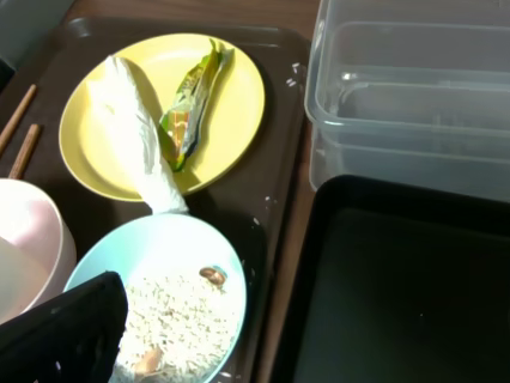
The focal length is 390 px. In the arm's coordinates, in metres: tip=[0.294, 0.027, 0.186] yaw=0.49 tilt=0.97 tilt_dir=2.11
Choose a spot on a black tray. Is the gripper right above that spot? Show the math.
Black tray: at (418, 256)
Going straight down, the gripper lands at: (333, 365)
Error right in the image ≈ 0.065 m
Error up in the image ≈ 0.073 m
Image right, in the arm's axes = (cos(yaw), sin(yaw)) = (cos(0.49), sin(0.49)) = (0.882, 0.471)
Image up, in the arm's axes = (-sin(yaw), cos(yaw)) = (-0.471, 0.882)
Move = error right · image right + error up · image up = 0.065 · (0.882, 0.471) + 0.073 · (-0.471, 0.882) = (0.023, 0.095) m
New position = tip + move = (0.294, 0.027) + (0.023, 0.095) = (0.317, 0.122) m
Distance to move = √(0.023² + 0.095²) = 0.098 m
Lined up (within 0.02 m)? 0.098 ≥ 0.02, so no
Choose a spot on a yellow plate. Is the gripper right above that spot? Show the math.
Yellow plate: at (163, 55)
Going straight down, the gripper lands at: (333, 365)
Error right in the image ≈ -0.167 m
Error up in the image ≈ 0.280 m
Image right, in the arm's axes = (cos(yaw), sin(yaw)) = (cos(0.49), sin(0.49)) = (0.882, 0.471)
Image up, in the arm's axes = (-sin(yaw), cos(yaw)) = (-0.471, 0.882)
Move = error right · image right + error up · image up = -0.167 · (0.882, 0.471) + 0.280 · (-0.471, 0.882) = (-0.279, 0.168) m
New position = tip + move = (0.294, 0.027) + (-0.279, 0.168) = (0.015, 0.195) m
Distance to move = √((-0.279)² + 0.168²) = 0.326 m
Lined up (within 0.02 m)? 0.326 ≥ 0.02, so no
